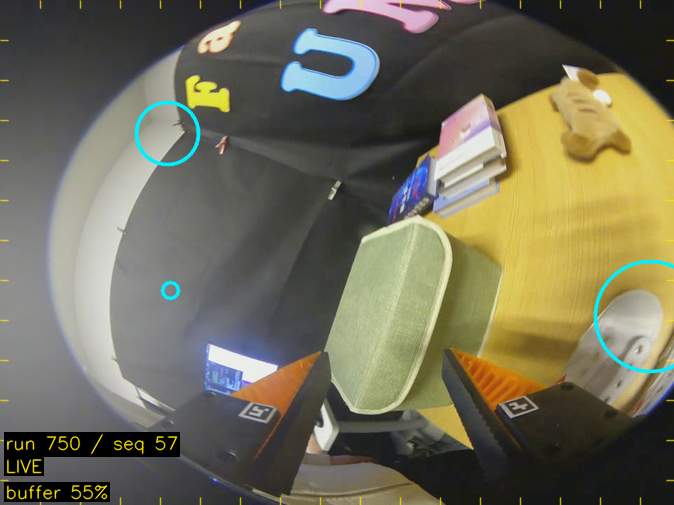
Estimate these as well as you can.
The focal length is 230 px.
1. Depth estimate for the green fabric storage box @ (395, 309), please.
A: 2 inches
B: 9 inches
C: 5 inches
B
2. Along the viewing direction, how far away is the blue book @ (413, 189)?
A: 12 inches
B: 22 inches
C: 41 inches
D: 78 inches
B
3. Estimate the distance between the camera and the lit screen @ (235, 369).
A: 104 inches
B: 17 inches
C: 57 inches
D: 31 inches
D
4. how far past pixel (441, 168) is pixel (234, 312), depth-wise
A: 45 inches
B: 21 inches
B
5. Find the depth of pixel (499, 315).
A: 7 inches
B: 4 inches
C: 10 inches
C
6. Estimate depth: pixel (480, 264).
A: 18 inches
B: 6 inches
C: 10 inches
C
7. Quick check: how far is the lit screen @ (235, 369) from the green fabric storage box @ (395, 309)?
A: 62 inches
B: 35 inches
B
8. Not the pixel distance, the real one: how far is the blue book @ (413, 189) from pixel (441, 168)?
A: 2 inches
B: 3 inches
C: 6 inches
C
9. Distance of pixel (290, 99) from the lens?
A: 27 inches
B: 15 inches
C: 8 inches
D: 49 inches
A
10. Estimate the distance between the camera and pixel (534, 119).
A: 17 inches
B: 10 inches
B
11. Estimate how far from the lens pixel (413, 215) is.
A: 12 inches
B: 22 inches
B
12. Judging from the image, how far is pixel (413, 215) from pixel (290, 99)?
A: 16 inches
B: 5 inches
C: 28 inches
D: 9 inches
C
